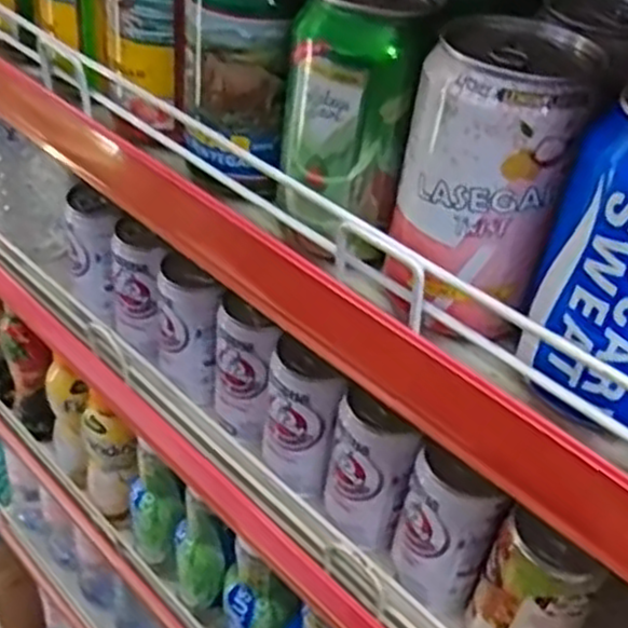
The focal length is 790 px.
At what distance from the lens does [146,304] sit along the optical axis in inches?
21.36

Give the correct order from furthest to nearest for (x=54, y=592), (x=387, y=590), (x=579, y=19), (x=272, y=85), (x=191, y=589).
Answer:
(x=54, y=592)
(x=191, y=589)
(x=387, y=590)
(x=272, y=85)
(x=579, y=19)

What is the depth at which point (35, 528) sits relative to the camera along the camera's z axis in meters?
1.066

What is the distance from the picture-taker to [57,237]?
0.641m

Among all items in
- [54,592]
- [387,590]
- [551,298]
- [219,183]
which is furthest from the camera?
[54,592]

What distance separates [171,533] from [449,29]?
0.487 m

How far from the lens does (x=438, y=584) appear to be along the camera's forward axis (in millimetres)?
441

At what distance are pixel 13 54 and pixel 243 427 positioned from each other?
284 millimetres

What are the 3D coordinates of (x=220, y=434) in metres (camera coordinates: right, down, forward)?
(-0.064, 0.082, 0.539)

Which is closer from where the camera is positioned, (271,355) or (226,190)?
(226,190)

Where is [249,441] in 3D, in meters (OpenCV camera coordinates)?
(-0.042, 0.084, 0.522)

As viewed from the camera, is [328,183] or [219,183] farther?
[219,183]

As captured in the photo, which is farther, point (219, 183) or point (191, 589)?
point (191, 589)

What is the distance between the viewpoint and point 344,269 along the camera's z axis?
13.23 inches

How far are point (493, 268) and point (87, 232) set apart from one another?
13.41 inches

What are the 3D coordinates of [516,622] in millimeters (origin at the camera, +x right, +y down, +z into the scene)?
(98, 149, 394)

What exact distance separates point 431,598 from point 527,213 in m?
0.255

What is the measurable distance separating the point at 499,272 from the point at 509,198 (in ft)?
0.109

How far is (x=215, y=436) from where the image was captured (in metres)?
0.541

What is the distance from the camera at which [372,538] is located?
1.536 feet

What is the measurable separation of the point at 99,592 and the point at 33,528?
5.96 inches

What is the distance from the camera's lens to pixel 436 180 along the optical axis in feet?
0.945

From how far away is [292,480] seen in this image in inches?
19.47
